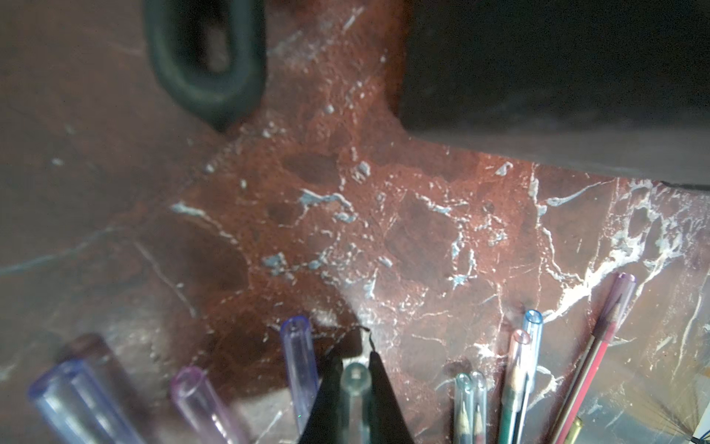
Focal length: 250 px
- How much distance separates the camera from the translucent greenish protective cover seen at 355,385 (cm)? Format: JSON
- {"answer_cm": 8.0}
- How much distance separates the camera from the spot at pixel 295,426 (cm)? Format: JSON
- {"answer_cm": 9.7}
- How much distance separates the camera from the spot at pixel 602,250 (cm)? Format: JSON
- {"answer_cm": 16.0}
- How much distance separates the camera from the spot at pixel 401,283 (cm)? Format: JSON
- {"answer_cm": 10.1}
